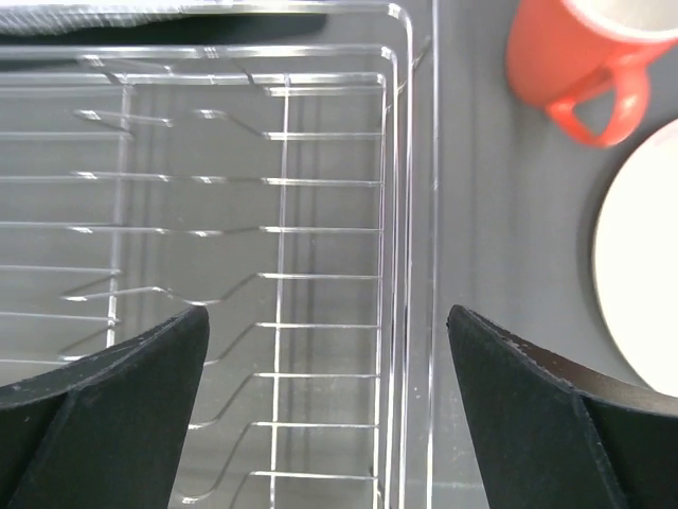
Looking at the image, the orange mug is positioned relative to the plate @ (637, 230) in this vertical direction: up.
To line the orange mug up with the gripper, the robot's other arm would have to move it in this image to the left.
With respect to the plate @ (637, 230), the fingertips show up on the left side of the frame.
